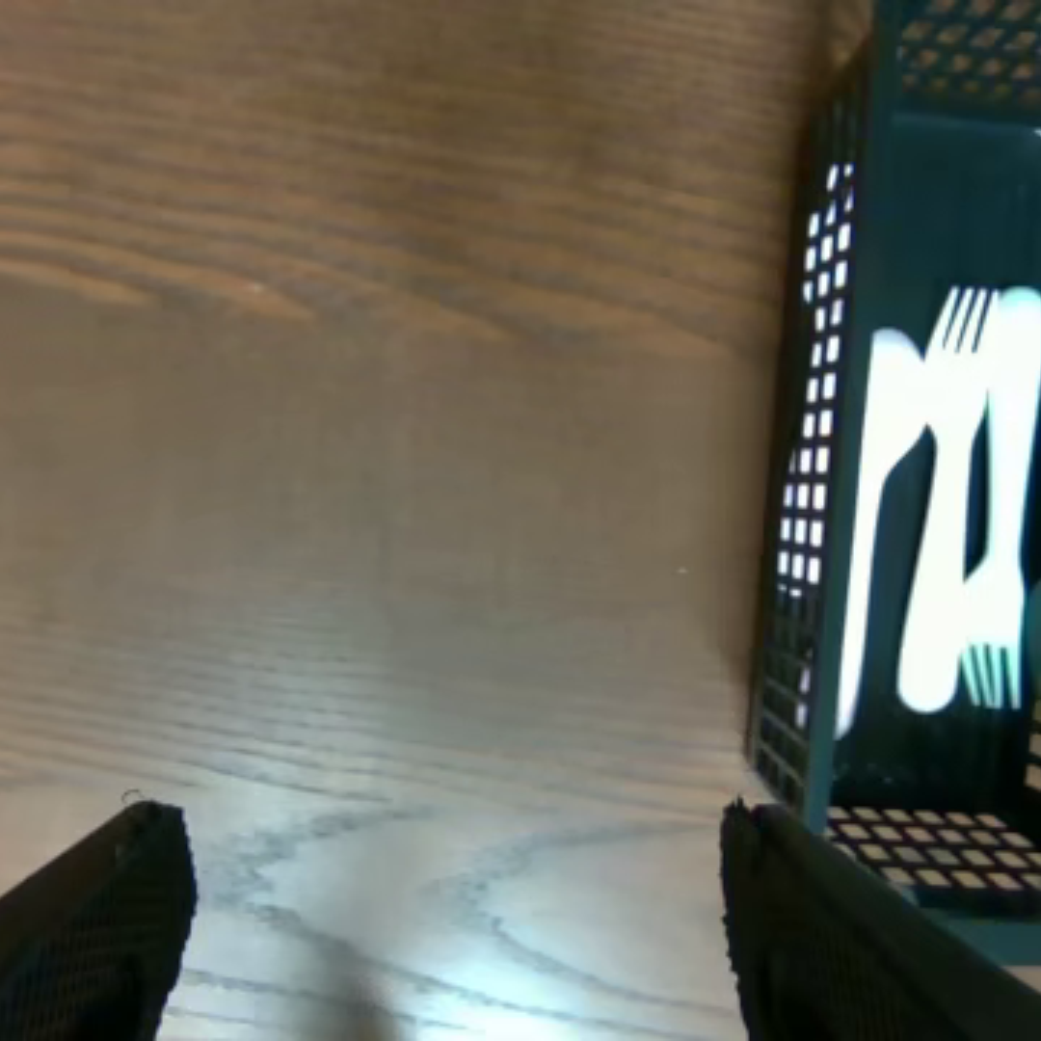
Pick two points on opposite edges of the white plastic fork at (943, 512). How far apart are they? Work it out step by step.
Real size ≈ 16.4 cm
Edge pixels: (925, 713), (964, 289)
Apparent size = √((964 - 925)² + (713 - 289)²) = 426 px
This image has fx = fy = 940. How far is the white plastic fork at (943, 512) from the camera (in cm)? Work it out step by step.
Distance from the camera = focal length × real size / apparent size = 940 × 16.4 / 426 = 36.2 cm
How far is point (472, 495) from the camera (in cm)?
35.8
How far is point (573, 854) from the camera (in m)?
0.367
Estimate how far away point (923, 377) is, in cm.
35.6
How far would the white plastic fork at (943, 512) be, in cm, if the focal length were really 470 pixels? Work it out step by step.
Distance from the camera = focal length × real size / apparent size = 470 × 16.4 / 426 = 18.1 cm
